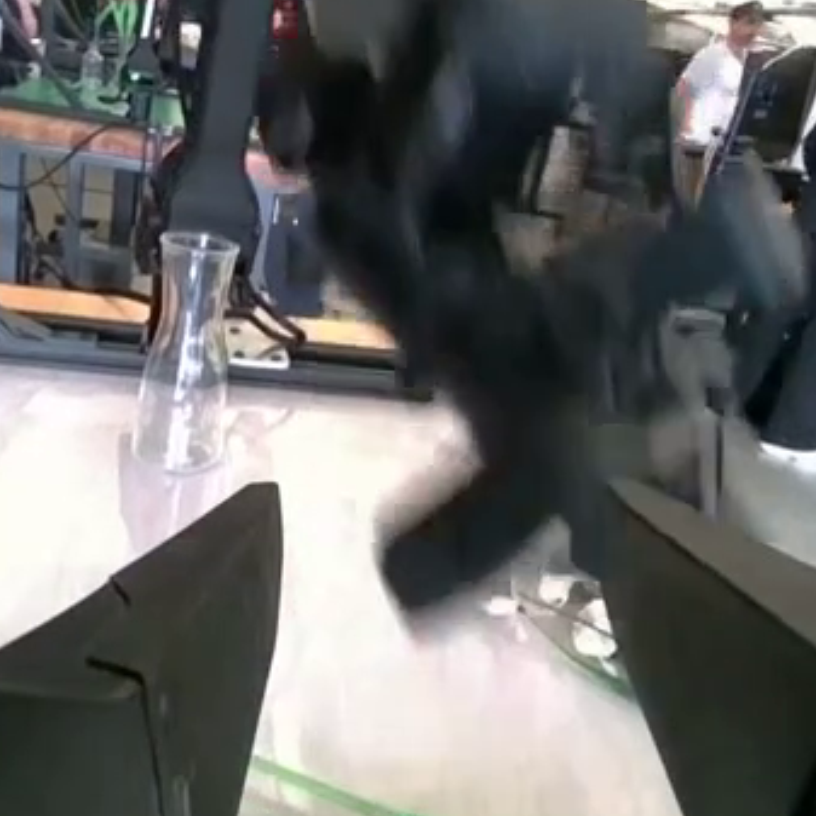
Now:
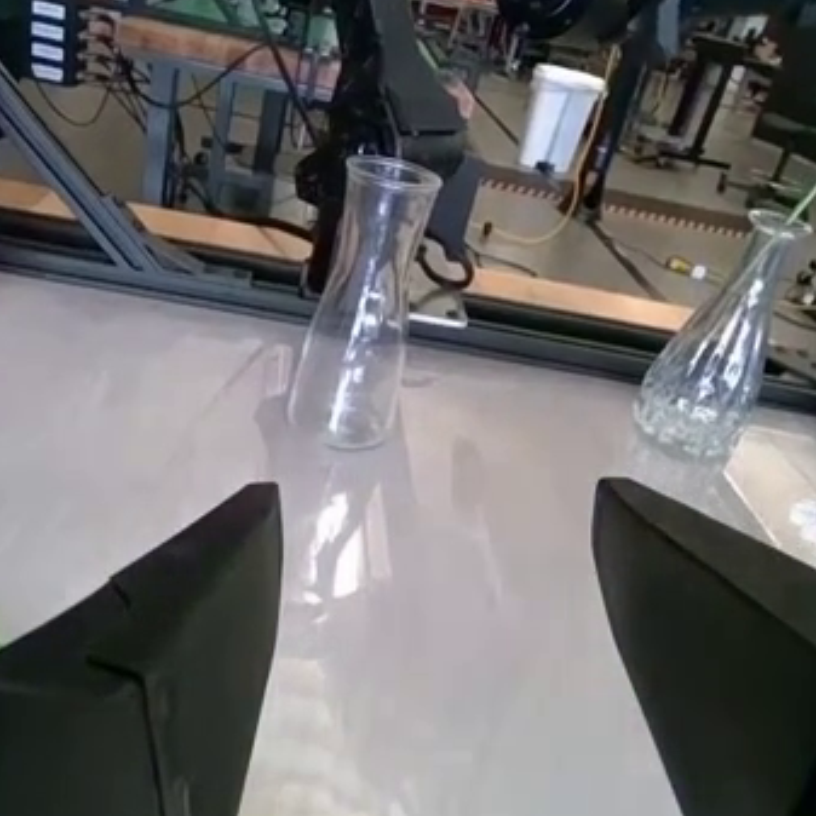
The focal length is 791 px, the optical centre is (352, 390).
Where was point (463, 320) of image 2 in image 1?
[286, 362]
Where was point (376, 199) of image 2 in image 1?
[187, 265]
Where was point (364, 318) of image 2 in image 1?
[187, 364]
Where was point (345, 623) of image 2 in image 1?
hidden
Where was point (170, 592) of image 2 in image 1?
on the gripper
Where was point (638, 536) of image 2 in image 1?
on the gripper
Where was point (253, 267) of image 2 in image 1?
[98, 330]
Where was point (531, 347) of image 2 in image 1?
[346, 380]
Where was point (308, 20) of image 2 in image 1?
[151, 102]
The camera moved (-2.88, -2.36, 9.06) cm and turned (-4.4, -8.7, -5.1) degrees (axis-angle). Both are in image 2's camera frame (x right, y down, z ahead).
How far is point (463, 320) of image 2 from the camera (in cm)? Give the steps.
Match in image 1: (286, 362)
Lens distortion: small
Without the rotation = (286, 362) rotated by (4.4, 8.7, 5.1) degrees = (412, 300)
Disparity in x = 412 - 463 = -51 px
Pixels from centre = 412 - 352 = 60 px
Depth = (focal length * move right - pixels from centre * move ahead) / disparity = (791 * (-2.88) - 60 * 9.06) / (-51) = (-2278.08 - 543.6) / (-51) = -2821.68 / (-51) = 55.3 cm
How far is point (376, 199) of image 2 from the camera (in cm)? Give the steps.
Match in image 1: (187, 265)
Lens distortion: small
Without the rotation = (187, 265) rotated by (4.4, 8.7, 5.1) degrees = (322, 196)
Disparity in x = 322 - 376 = -54 px
Pixels from centre = 322 - 352 = -30 px
Depth = (focal length * move right - pixels from centre * move ahead) / disparity = (791 * (-2.88) - (-30) * 9.06) / (-54) = (-2278.08 - (-271.8)) / (-54) = -2006.28 / (-54) = 37.2 cm
